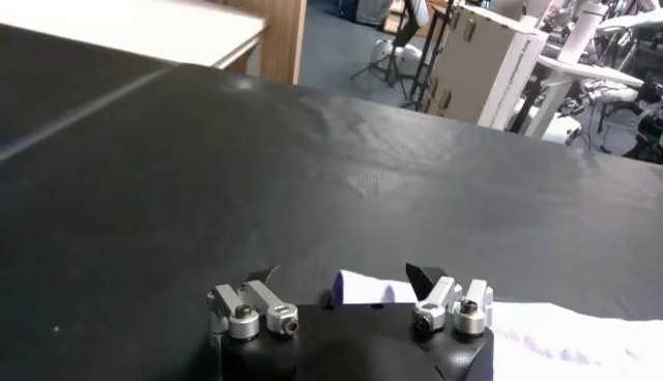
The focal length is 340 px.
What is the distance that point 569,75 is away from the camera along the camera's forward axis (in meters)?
1.306

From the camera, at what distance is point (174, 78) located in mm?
563

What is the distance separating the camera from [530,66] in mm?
1176

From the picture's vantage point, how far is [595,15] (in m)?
1.170

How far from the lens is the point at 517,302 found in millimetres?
294

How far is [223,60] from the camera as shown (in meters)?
0.755

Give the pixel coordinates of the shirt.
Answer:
(363,288)

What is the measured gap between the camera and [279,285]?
267 millimetres
